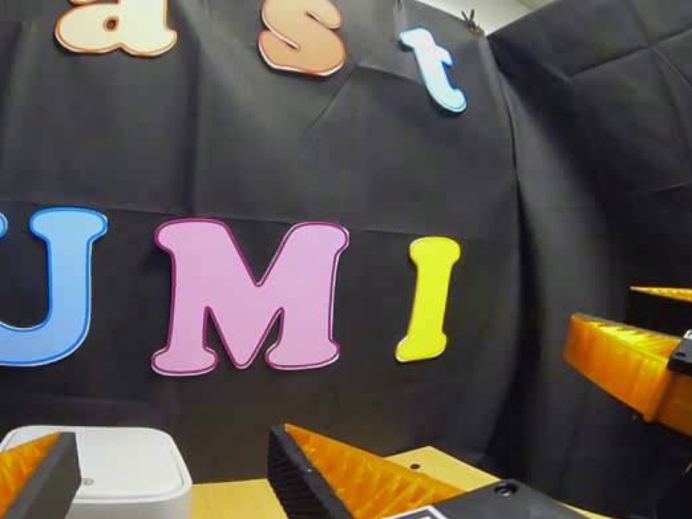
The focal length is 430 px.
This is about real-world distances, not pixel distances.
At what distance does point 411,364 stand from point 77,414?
2.287 ft

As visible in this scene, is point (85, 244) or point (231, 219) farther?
point (231, 219)

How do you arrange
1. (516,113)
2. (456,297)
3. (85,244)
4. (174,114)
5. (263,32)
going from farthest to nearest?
(516,113) > (456,297) > (263,32) > (174,114) > (85,244)

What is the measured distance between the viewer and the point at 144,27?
0.633m

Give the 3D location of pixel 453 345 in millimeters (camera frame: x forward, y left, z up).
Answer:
(995, -274, -228)

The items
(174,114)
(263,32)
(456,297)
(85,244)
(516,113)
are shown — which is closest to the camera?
(85,244)

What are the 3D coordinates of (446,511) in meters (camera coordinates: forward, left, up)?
(0.087, -0.033, -0.068)

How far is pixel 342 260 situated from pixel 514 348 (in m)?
0.621

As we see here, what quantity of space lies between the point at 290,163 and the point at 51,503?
2.446 feet

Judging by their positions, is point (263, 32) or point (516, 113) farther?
point (516, 113)

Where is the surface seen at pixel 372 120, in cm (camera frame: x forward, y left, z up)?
(87.0, -7.4, 32.7)

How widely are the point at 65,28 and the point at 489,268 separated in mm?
1107

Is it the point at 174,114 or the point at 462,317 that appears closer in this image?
the point at 174,114

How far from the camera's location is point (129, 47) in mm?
620

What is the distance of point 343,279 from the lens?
0.834 m

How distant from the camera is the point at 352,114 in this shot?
33.38 inches

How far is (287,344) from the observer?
78.5cm

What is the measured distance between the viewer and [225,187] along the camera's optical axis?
2.348 ft

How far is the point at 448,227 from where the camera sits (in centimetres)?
96.0

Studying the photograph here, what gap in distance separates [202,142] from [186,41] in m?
0.245

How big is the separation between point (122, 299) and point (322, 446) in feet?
1.985

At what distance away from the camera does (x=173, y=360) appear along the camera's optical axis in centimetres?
68.1

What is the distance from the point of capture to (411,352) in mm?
932
